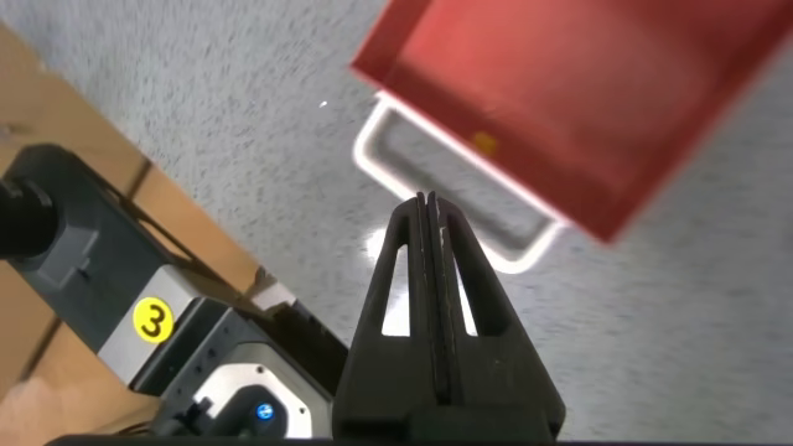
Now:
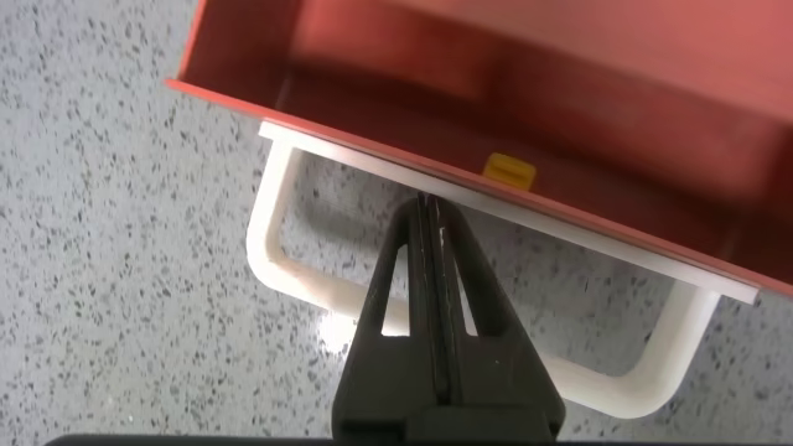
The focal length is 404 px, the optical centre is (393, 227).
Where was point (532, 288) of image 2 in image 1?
[591, 76]
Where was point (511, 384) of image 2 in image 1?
on the gripper
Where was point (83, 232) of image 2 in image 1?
out of view
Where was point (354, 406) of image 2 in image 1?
on the gripper
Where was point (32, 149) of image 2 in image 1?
out of view
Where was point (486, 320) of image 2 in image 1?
on the gripper
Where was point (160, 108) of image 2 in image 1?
out of view
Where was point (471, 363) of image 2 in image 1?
on the gripper
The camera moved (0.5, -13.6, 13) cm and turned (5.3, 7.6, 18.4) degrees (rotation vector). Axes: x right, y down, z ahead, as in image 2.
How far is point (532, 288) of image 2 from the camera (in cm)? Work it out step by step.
Same point in image 1: (591, 76)
Lens distortion: small
Corrected for the turn = (591, 76) rotated by (-5.3, -7.6, -18.4) degrees = (477, 81)
Parallax in y = 81 - 288 = -207 px
Pixels from centre = 81 - 227 = -146 px
Depth = (focal length · move down - pixels from centre · move ahead) / parallax = (404 · (-13.6) - (-146) · 13) / (-207) = (-5494.4 - (-1898)) / (-207) = -3596.4 / (-207) = 17.4 cm
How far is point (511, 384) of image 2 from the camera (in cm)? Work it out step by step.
Same point in image 1: it moves with the camera, so can't triangulate
Estimated depth ≈ 6.6 cm
